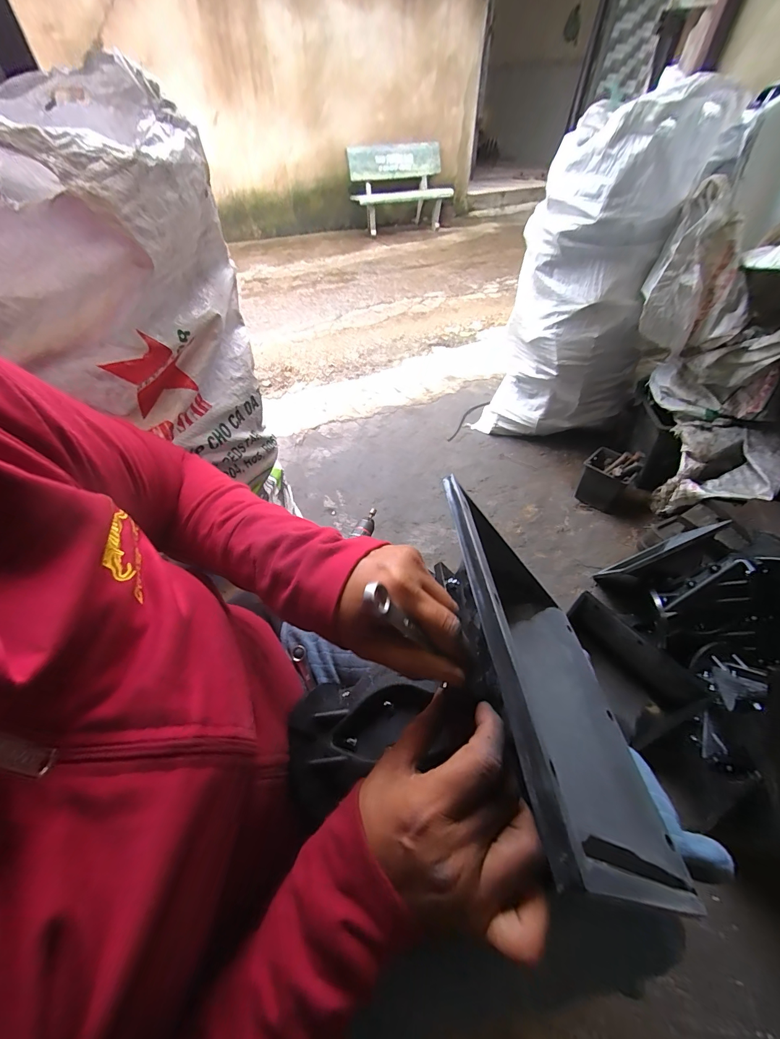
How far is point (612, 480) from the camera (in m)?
1.103
